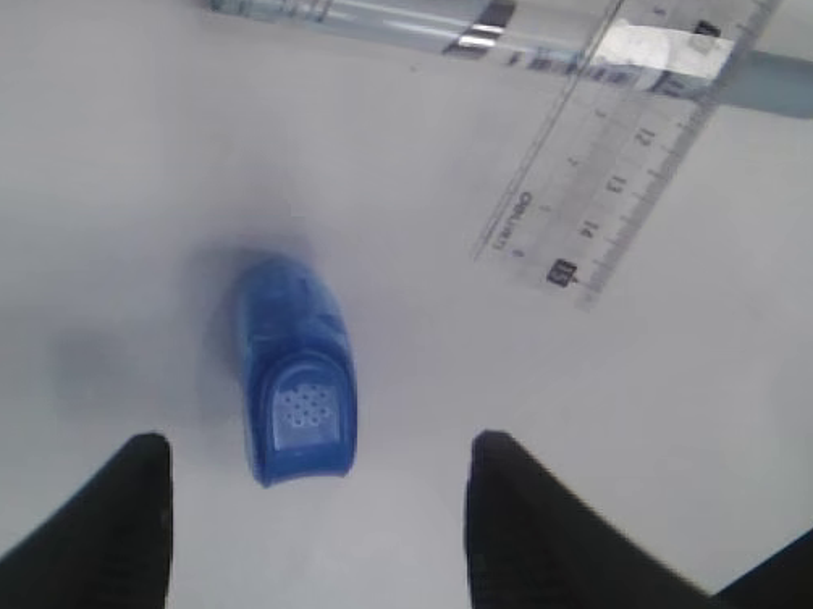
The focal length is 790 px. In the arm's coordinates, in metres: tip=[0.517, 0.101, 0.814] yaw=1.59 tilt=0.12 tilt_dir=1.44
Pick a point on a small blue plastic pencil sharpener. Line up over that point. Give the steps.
Small blue plastic pencil sharpener: at (293, 390)
Going straight down, the gripper lands at: (310, 436)
Offset right in the image ~ -0.003 m
Offset up in the image ~ 0.009 m
Image right, in the arm's axes = (cos(yaw), sin(yaw)) = (cos(1.59), sin(1.59)) = (-0.019, 1.000)
Image up, in the arm's axes = (-sin(yaw), cos(yaw)) = (-1.000, -0.019)
Move = offset right * image right + offset up * image up = -0.003 * (-0.019, 1.000) + 0.009 * (-1.000, -0.019) = (-0.009, -0.003) m
Target = tip + move = (0.517, 0.101) + (-0.009, -0.003) = (0.508, 0.098) m
Distance to move = sqrt((-0.009)**2 + (-0.003)**2) = 0.009 m
Lined up to begin with (within 0.02 m)? 0.009 < 0.02, so yes
